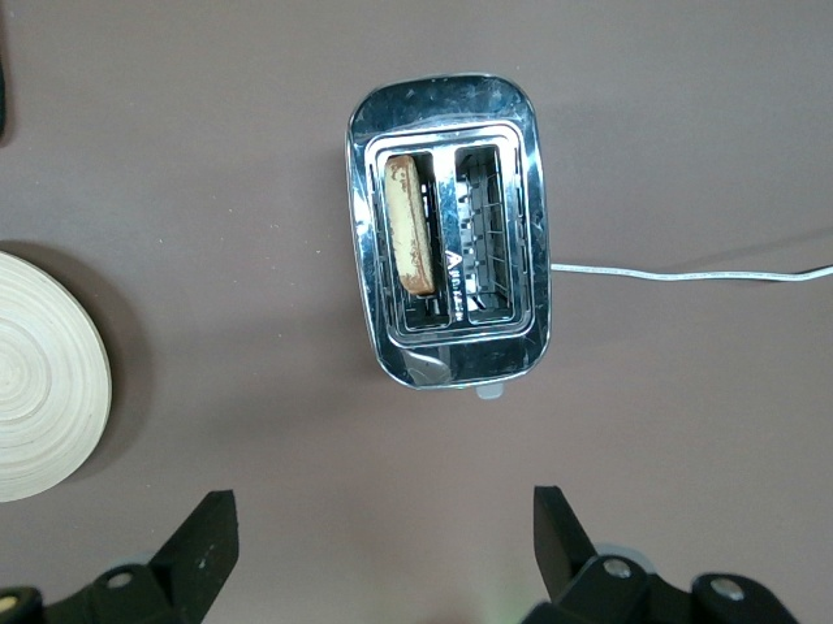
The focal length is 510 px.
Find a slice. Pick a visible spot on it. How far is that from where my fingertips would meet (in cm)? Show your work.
Where the fingertips would meet: pixel (386, 497), depth ≈ 16.4 cm
Slice: pixel (409, 225), depth ≈ 39.9 cm
Forward = object depth − fingertip depth = 39.9 − 16.4 = 23.5 cm
Right of the fingertips ≈ 0.3 cm
Down from the fingertips ≈ -13.0 cm
Distance = √(forward² + right² + down²) = √(23.5² + 0.3² + (-13.0)²) = 26.9 cm
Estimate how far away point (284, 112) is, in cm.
55.2
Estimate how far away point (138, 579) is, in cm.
10.4
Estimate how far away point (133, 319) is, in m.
0.592
